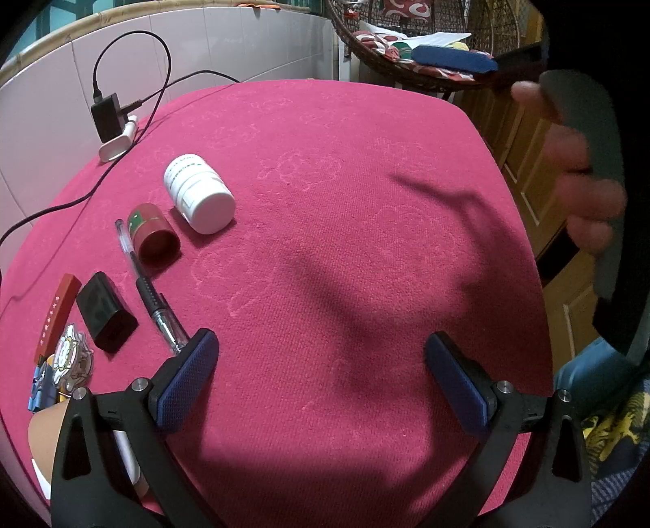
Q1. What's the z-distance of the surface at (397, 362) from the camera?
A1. about 10.8 centimeters

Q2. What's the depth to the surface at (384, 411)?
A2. about 9.5 centimeters

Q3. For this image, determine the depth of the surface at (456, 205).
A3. about 17.3 centimeters

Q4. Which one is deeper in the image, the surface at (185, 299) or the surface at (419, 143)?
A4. the surface at (419, 143)

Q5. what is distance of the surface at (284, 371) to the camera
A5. about 10.5 centimeters

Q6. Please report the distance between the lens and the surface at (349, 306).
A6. about 12.5 centimeters

